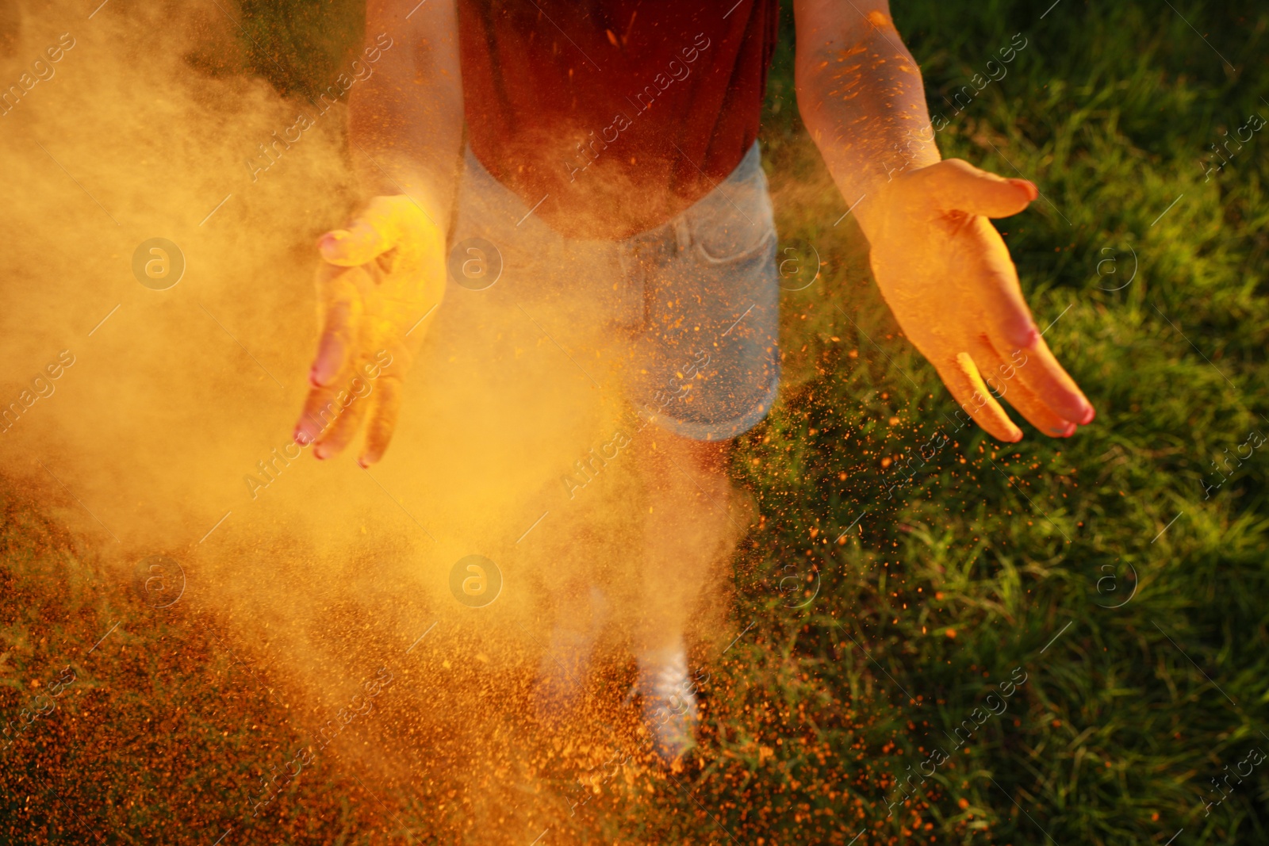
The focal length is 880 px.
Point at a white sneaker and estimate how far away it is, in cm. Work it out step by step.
Location: (668, 703)
Opposite edges: (661, 652), (676, 760)
Size in the image = √((676 - 661)² + (760 - 652)²) = 109 px
Physical size ≈ 13.9 cm
Distance = focal length · physical size / size in the image = 880 · 13.9 / 109 = 112.2 cm
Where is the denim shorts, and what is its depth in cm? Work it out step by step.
Location: (642, 297)
Opposite edges: (454, 228), (777, 345)
Size in the image = √((777 - 454)² + (345 - 228)²) = 344 px
Physical size ≈ 39.0 cm
Distance = focal length · physical size / size in the image = 880 · 39.0 / 344 = 99.8 cm
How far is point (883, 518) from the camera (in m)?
1.245
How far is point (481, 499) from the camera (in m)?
1.158
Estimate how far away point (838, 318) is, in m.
1.333
